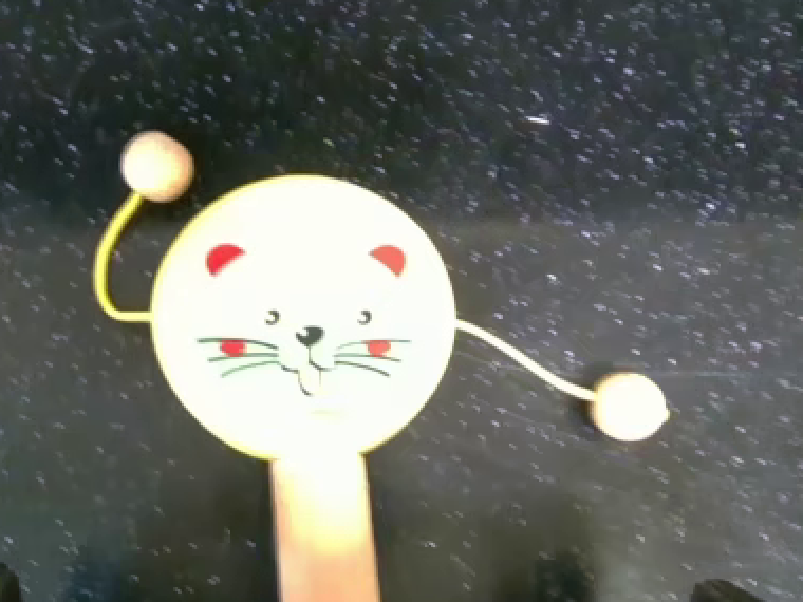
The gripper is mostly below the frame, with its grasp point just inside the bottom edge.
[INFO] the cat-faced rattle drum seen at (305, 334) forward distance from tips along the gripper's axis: 0.8in
